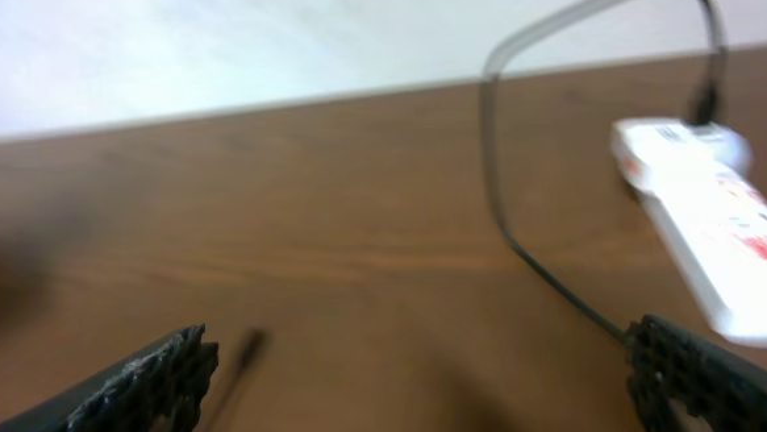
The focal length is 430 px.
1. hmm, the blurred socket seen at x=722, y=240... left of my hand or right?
right
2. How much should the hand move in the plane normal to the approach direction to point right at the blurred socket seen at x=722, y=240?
right by 18.5 centimetres, then down by 5.1 centimetres
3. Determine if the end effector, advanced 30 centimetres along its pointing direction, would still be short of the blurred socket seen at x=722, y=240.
no
